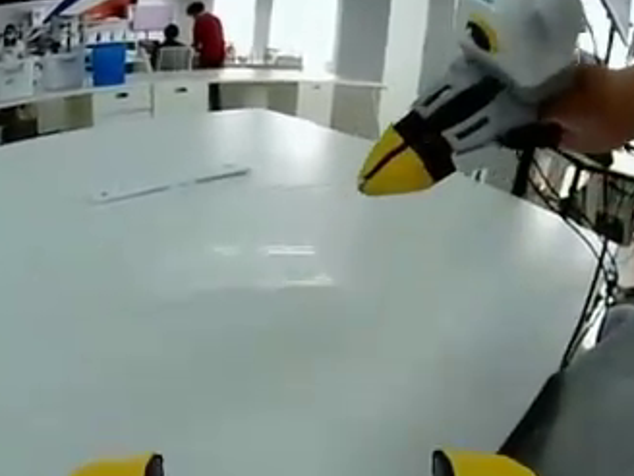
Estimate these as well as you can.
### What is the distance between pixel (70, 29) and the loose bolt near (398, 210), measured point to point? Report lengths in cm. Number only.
Can't see any loose bolt

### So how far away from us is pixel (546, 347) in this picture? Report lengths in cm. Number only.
35.5

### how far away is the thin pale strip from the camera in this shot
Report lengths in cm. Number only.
63.6

